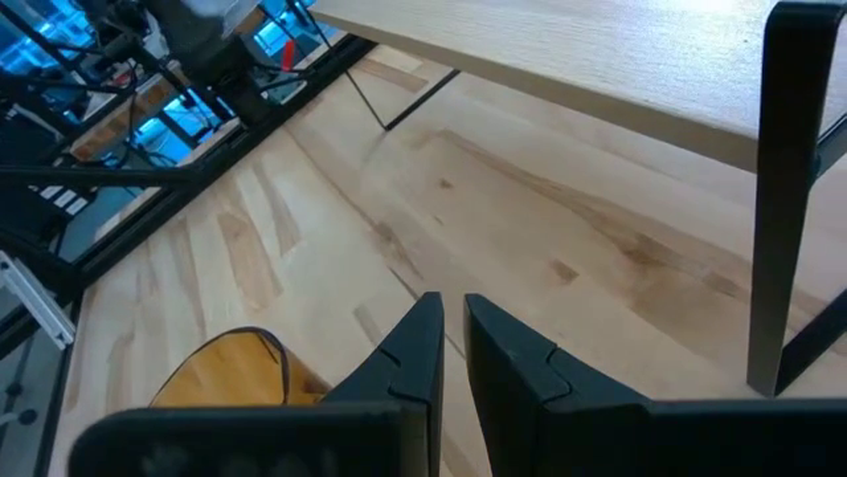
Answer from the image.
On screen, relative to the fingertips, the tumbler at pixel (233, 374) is lower.
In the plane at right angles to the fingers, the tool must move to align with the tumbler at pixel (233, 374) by 10cm left and 8cm down.
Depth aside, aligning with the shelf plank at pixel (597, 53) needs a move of 5cm right and 6cm up.
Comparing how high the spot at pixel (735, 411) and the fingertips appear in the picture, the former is lower.
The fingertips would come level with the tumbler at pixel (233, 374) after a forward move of 8cm.
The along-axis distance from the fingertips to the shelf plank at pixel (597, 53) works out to 6cm.
